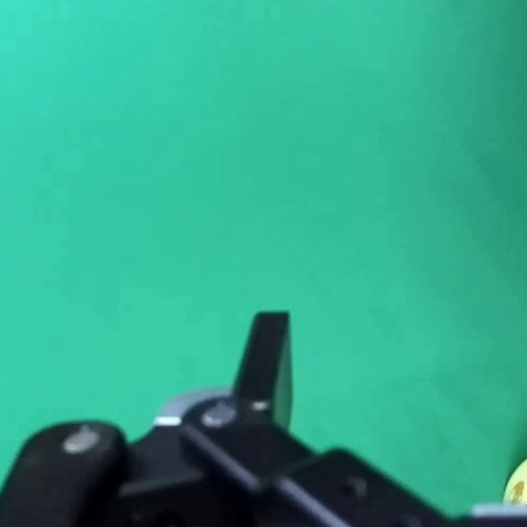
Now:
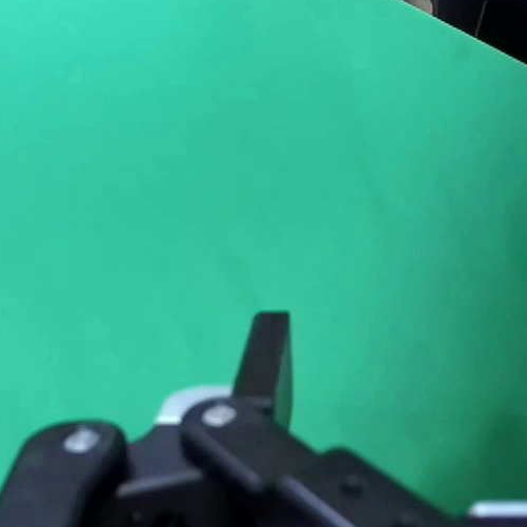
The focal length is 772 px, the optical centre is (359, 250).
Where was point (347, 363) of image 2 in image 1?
[429, 332]
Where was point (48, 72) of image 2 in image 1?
[76, 136]
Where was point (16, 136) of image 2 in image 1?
[73, 207]
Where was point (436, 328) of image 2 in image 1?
[498, 281]
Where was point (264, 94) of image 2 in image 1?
[279, 100]
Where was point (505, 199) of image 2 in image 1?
out of view
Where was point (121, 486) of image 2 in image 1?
on the gripper
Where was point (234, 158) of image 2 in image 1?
[272, 172]
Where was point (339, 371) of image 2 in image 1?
[423, 341]
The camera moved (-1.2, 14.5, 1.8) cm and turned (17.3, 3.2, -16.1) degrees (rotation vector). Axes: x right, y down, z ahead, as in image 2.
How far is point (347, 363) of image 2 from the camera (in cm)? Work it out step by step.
Match in image 1: (429, 332)
Lens distortion: small
Without the rotation = (429, 332) rotated by (-17.3, -3.2, 16.1) degrees = (328, 592)
Shift in y = 592 - 363 = 229 px
Pixels from centre = 592 - 250 = 342 px
Depth = (focal length · move down - pixels from centre · move ahead) / shift = (772 · 14.5 - 342 · 1.8) / 229 = (11194 - 615.6) / 229 = 10578.4 / 229 = 46.2 cm
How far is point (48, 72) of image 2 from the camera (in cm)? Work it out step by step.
Match in image 1: (76, 136)
Lens distortion: small
Without the rotation = (76, 136) rotated by (-17.3, -3.2, 16.1) degrees = (41, 287)
Shift in y = 287 - 72 = 215 px
Pixels from centre = 287 - 250 = 37 px
Depth = (focal length · move down - pixels from centre · move ahead) / shift = (772 · 14.5 - 37 · 1.8) / 215 = (11194 - 66.6) / 215 = 11127.4 / 215 = 51.8 cm
